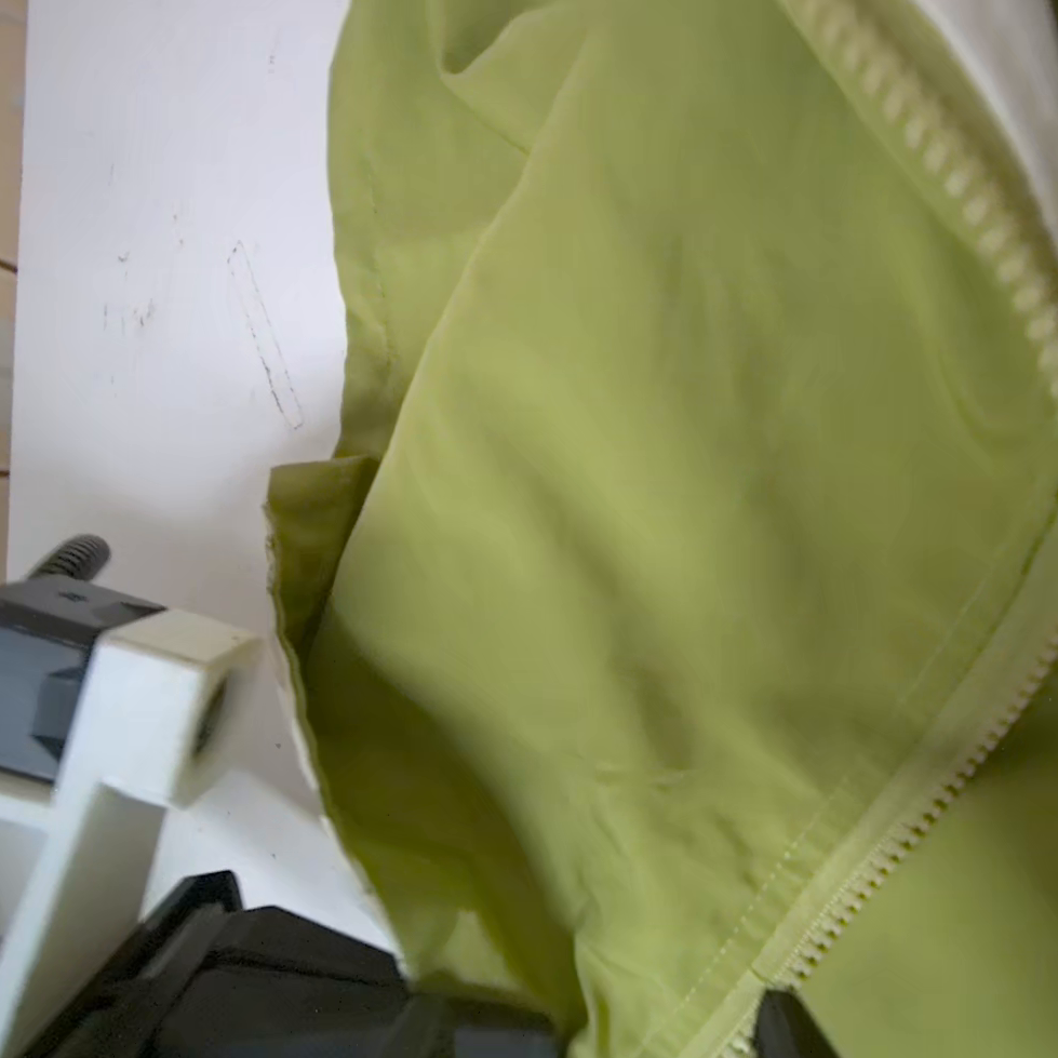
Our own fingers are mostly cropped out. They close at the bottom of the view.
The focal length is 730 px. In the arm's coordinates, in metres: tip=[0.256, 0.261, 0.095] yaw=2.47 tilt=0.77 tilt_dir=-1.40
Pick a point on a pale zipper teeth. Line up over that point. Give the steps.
Pale zipper teeth: at (854, 42)
Spot straight below the gripper: (744, 921)
Offset right in the image ≈ 0.033 m
Offset up in the image ≈ 0.109 m
Image right, in the arm's axes = (cos(yaw), sin(yaw)) = (cos(2.47), sin(2.47)) = (-0.783, 0.622)
Image up, in the arm's axes = (-sin(yaw), cos(yaw)) = (-0.622, -0.783)
Move = offset right × image right + offset up × image up = 0.033 × (-0.783, 0.622) + 0.109 × (-0.622, -0.783) = (-0.094, -0.065) m
Target = tip + move = (0.256, 0.261) + (-0.094, -0.065) = (0.162, 0.196) m
Length of the move = √((-0.094)² + (-0.065)²) = 0.114 m
Lined up already (within 0.02 m)? 0.114 ≥ 0.02, so no
